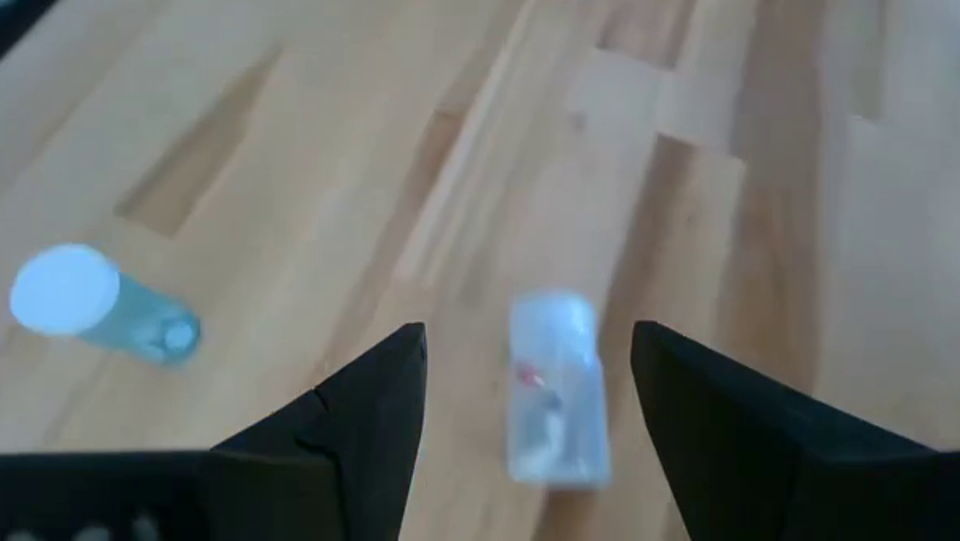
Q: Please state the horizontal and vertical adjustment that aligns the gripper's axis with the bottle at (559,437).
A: Right 0.014 m, then down 0.067 m.
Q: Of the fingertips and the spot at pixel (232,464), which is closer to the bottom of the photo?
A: The spot at pixel (232,464).
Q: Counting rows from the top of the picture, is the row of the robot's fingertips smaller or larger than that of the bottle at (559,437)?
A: Smaller.
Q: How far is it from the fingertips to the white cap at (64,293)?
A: 0.140 m.
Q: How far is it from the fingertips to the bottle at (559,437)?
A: 0.084 m.
